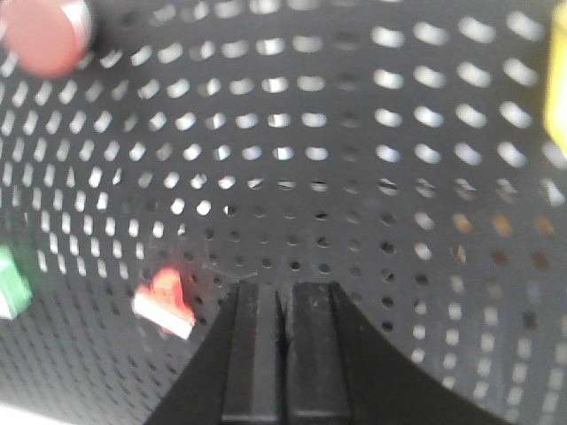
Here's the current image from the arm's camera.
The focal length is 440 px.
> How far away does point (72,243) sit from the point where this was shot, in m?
Its depth is about 0.279 meters.
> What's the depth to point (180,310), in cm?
About 25.5 centimeters.
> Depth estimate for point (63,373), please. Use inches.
Somewhere near 14.0 inches.
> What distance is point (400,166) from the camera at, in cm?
I'd say 18.9 centimeters.
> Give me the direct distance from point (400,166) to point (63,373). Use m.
Around 0.320 meters, point to point.
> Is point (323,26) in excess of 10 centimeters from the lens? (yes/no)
yes
